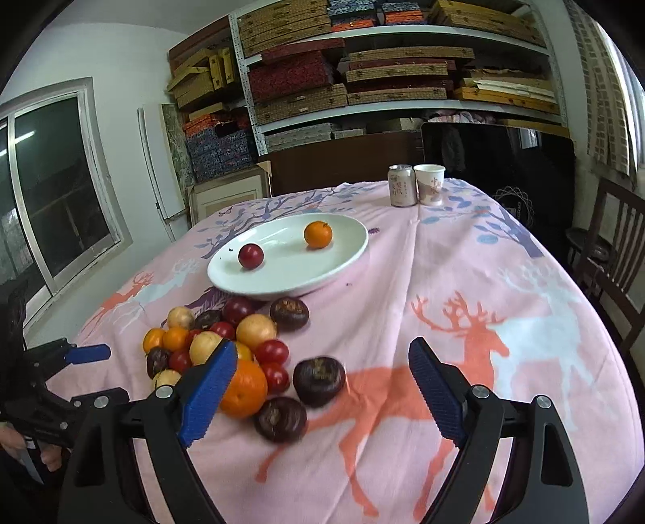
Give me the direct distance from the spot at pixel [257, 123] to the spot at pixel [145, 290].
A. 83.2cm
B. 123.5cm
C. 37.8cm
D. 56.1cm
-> B
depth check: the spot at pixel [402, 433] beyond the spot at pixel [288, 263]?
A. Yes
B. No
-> B
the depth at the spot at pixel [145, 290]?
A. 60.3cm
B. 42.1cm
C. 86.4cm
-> B
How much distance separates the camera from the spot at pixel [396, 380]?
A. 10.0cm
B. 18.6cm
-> B
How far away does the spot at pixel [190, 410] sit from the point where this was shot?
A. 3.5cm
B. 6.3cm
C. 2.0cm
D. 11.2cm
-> B
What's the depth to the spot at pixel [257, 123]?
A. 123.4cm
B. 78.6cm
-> A
